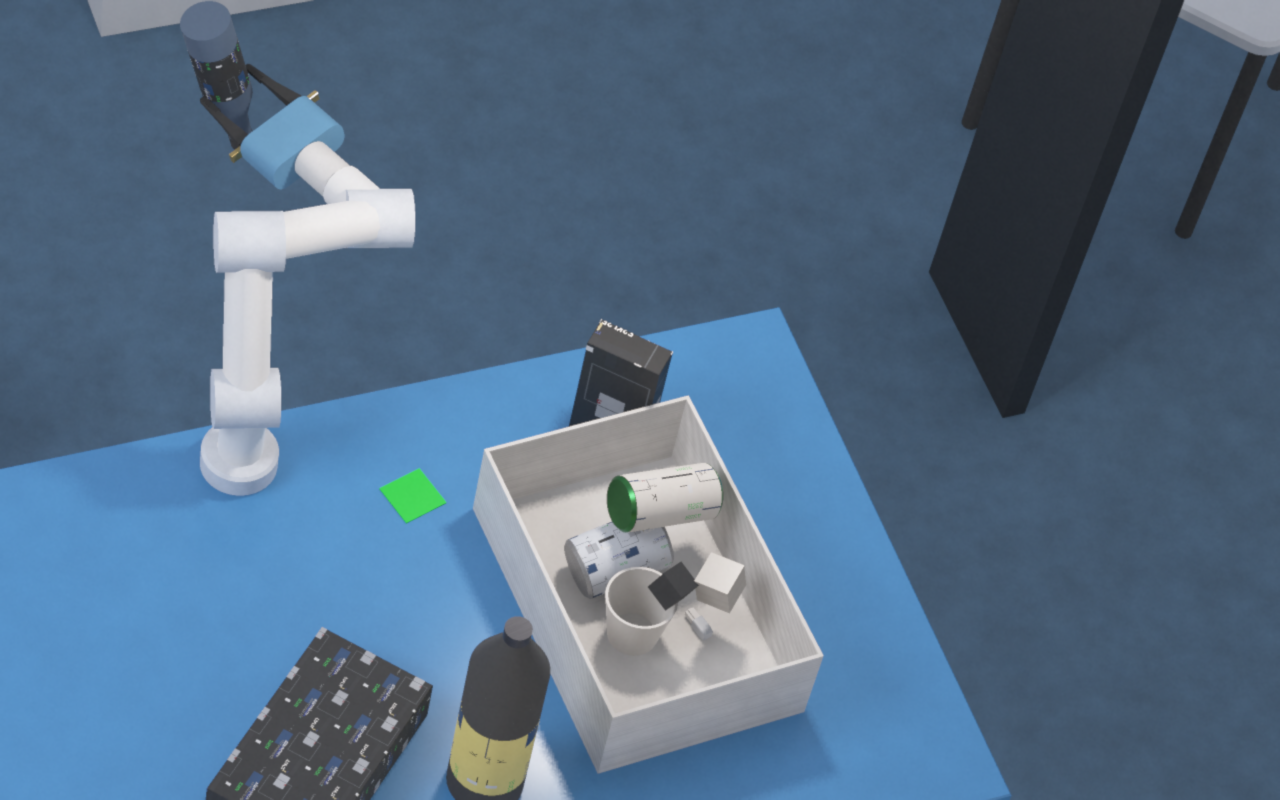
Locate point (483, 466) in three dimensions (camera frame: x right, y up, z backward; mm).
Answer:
(-181, -77, -4302)

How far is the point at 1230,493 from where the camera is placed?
5.55 m

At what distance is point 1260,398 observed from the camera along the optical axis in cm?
567.2

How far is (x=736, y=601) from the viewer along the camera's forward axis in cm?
425.4

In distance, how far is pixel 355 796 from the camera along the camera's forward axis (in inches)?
159.42

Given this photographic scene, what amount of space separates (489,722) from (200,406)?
59.10 inches

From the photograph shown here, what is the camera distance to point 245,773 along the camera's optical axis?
159.30 inches

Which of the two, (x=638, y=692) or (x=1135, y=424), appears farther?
(x=1135, y=424)

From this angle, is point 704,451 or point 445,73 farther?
point 445,73

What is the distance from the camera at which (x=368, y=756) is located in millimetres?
4082

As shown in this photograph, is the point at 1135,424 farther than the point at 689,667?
Yes

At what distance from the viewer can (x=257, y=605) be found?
4.25 m

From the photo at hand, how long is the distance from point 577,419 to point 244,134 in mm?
519

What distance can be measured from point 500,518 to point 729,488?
26.8 centimetres

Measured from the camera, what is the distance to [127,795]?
4083 mm

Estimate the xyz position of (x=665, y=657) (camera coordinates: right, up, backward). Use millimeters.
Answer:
(29, -297, -4290)

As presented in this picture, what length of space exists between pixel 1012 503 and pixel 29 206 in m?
1.52
